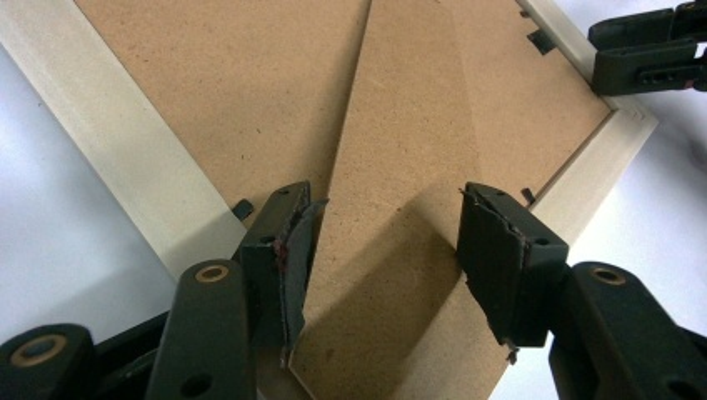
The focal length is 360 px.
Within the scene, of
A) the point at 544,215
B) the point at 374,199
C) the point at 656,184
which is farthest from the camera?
the point at 656,184

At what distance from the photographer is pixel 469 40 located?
179 millimetres

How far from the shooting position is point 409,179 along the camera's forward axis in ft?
0.34

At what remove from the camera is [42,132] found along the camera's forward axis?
0.11 metres

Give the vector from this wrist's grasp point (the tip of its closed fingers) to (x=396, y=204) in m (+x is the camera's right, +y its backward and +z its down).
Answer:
(0.002, 0.014, -0.006)

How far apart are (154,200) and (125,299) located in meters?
0.03

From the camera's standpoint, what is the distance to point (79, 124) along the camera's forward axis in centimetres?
10.1

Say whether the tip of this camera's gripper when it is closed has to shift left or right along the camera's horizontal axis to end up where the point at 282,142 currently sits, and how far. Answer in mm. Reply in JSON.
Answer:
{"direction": "left", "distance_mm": 32}

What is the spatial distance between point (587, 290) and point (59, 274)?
131 millimetres

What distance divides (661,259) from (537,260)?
18.7cm

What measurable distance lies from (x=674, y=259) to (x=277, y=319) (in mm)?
237

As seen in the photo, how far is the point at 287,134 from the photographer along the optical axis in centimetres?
11.7

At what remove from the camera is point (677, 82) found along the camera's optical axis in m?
0.18

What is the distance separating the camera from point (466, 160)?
0.14 meters

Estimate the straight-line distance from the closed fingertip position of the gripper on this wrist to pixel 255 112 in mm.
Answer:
54

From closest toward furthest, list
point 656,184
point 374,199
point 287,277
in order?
point 287,277 → point 374,199 → point 656,184

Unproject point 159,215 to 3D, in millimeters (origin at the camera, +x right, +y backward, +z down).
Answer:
(-54, -101, 4)

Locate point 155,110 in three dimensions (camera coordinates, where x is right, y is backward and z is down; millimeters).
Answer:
(-61, -112, -28)

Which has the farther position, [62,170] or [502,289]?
[62,170]

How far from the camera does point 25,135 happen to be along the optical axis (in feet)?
0.36

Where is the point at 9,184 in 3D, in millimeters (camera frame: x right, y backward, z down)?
(-101, -105, -5)

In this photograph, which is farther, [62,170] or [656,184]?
[656,184]

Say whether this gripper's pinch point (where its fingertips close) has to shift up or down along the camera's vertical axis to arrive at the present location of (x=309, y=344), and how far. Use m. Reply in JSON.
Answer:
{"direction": "down", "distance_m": 0.025}

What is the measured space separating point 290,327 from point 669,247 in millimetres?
234

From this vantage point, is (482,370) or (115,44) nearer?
(482,370)

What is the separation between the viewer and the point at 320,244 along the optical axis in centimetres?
8.9

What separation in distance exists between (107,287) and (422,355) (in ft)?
0.30
